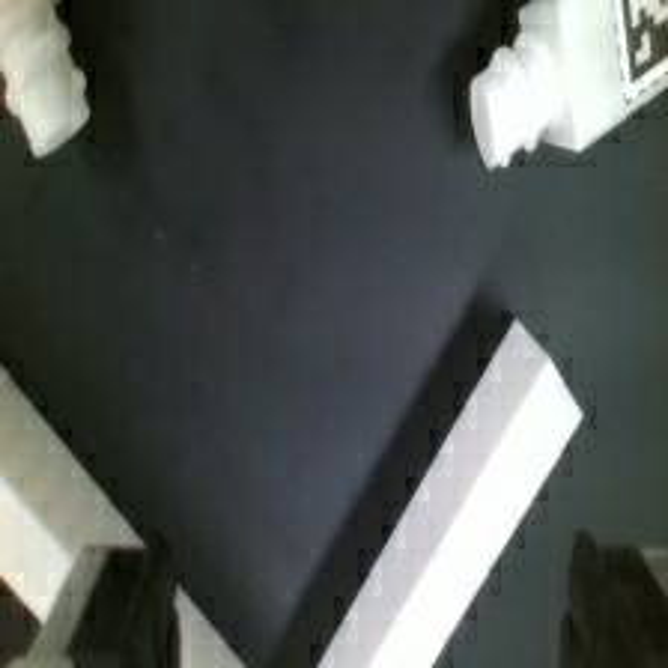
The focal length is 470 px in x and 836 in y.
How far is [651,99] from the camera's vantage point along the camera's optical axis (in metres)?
0.191

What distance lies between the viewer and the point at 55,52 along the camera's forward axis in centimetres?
15.7

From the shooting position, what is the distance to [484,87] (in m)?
0.170

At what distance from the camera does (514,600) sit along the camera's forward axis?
22.5 cm

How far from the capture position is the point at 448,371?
20.3 cm

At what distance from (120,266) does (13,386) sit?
0.053 meters

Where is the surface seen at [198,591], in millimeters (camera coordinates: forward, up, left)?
(211, -66, 63)

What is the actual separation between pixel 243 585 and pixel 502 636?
0.407 ft

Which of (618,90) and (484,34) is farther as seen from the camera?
(484,34)

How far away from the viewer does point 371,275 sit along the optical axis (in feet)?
0.638

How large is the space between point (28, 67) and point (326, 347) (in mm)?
118

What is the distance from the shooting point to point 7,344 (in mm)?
188

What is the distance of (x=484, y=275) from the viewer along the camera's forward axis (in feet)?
0.649

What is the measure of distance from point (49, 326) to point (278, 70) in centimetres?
10.8

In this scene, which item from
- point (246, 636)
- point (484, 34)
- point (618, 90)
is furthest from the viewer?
point (246, 636)

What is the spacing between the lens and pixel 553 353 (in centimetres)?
20.5

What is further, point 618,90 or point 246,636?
point 246,636

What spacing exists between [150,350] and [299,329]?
61mm

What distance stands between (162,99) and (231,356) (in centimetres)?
6.2

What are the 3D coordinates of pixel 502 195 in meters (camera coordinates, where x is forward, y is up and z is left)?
(0.193, 0.031, -0.067)

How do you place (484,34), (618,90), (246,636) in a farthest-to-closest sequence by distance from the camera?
(246,636) → (484,34) → (618,90)

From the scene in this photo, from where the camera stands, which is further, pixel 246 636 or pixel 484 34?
pixel 246 636

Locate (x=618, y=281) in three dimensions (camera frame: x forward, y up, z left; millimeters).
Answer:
(203, 11, -120)
